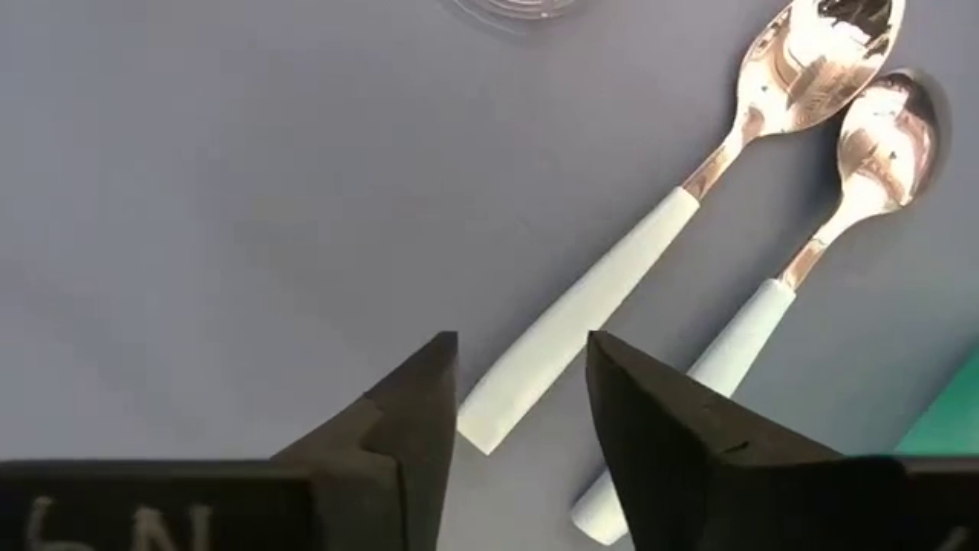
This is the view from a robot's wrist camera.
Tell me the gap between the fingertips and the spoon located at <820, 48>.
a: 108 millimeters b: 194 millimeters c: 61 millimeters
a
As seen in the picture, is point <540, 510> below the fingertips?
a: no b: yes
b
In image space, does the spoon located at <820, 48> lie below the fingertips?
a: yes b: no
b
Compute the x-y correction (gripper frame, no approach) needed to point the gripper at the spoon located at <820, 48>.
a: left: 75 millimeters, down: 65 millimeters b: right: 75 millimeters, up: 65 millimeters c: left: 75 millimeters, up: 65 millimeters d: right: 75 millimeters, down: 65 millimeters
b
